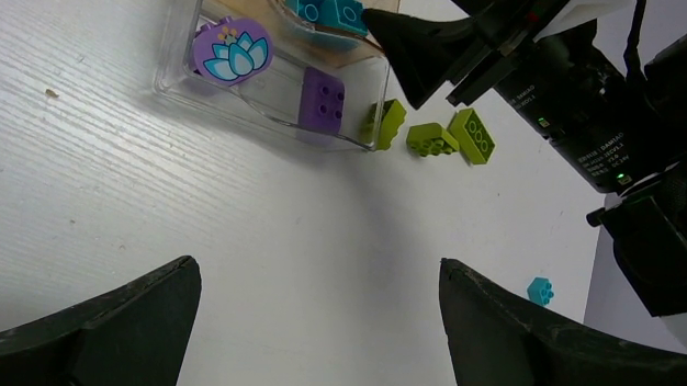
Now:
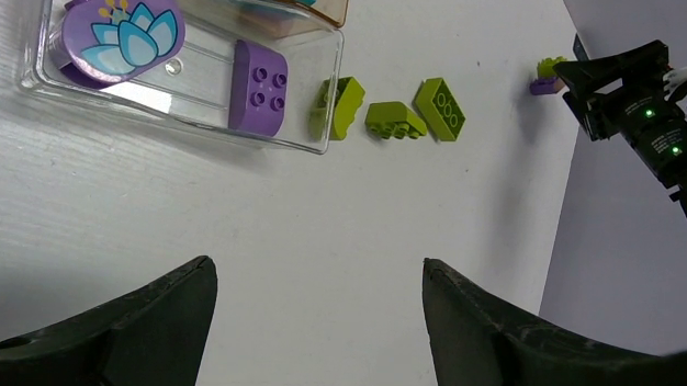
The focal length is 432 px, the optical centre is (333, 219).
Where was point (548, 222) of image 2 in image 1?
[583, 255]
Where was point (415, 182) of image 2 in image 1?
[450, 198]
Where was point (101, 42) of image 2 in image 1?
[217, 56]
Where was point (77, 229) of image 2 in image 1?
[182, 198]
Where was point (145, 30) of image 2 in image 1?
[246, 50]
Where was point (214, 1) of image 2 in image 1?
[293, 34]
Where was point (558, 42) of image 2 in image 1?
hidden
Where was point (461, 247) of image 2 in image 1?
[495, 265]
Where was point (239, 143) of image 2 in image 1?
[304, 146]
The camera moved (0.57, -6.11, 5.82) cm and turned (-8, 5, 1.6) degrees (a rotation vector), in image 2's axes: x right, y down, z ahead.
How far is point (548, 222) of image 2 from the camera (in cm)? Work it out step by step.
In image 1: (583, 255)
Lens distortion: small
With the camera's turn undone = (583, 255) rotated by (8, -5, -1.6) degrees = (535, 188)
Parallax in y = 188 - 222 = -34 px
Pixels from centre = 188 - 219 = -31 px
Depth = (focal length × move down - pixels from centre × move ahead) / parallax = (432 × (-6.11) - (-31) × 5.82) / (-34) = (-2639.52 - (-180.42)) / (-34) = -2459.1 / (-34) = 72.3 cm
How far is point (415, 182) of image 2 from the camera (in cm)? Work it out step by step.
In image 1: (450, 198)
Lens distortion: small
With the camera's turn undone = (450, 198) rotated by (8, -5, -1.6) degrees = (410, 135)
Parallax in y = 135 - 182 = -47 px
Pixels from centre = 135 - 219 = -84 px
Depth = (focal length × move down - pixels from centre × move ahead) / parallax = (432 × (-6.11) - (-84) × 5.82) / (-47) = (-2639.52 - (-488.88)) / (-47) = -2150.64 / (-47) = 45.8 cm
